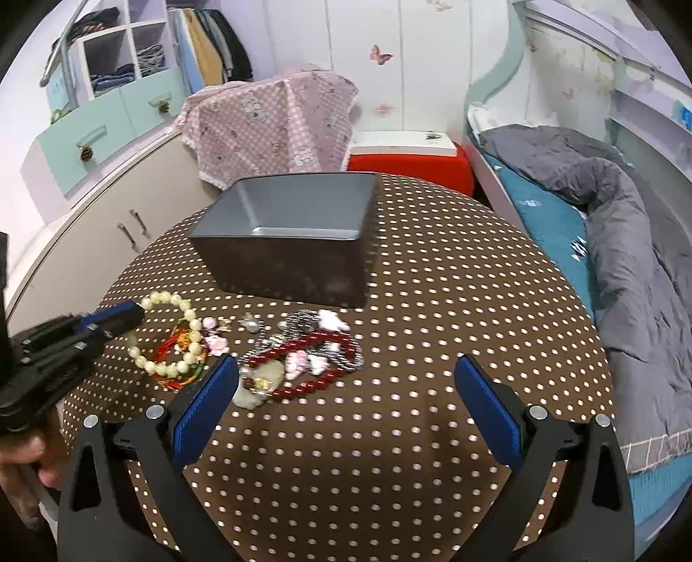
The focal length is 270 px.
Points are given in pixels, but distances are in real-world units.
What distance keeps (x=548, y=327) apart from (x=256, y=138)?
3.353 ft

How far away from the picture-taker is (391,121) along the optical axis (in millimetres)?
1372

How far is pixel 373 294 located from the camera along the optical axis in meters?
0.217

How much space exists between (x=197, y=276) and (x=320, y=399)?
189mm

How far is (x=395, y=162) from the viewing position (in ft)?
4.061

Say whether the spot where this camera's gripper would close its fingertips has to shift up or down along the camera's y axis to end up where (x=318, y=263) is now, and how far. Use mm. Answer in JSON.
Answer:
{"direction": "up", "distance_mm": 49}

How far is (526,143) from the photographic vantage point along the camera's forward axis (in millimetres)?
909

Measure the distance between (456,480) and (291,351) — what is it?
0.139 metres

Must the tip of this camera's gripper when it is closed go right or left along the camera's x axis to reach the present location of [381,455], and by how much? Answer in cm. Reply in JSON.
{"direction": "right", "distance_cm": 2.1}

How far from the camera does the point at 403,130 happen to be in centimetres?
139.4

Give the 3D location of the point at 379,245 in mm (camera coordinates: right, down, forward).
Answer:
(33, -35, 254)

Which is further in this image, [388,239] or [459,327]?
[388,239]

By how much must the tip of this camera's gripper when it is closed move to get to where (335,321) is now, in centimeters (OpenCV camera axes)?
(-0.8, -0.8, 6.4)

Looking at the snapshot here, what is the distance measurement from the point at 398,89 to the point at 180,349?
5.276 feet

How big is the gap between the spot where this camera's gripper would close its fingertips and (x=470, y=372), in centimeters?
6.1

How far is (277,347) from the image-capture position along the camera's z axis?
179 mm

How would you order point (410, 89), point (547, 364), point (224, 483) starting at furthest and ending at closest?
1. point (410, 89)
2. point (547, 364)
3. point (224, 483)

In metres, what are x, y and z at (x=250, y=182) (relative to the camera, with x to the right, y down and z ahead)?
(-0.094, -0.100, 0.243)

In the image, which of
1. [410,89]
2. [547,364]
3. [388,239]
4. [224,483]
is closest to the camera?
[224,483]

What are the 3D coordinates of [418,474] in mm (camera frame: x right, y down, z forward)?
(43, 112, 122)

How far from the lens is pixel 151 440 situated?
1.86 inches

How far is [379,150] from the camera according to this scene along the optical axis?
1.261 m

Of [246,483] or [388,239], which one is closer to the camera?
[246,483]

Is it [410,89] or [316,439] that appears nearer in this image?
[316,439]

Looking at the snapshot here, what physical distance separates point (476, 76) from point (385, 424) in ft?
5.580

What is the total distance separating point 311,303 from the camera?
0.218m

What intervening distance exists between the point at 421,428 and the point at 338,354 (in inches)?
2.87
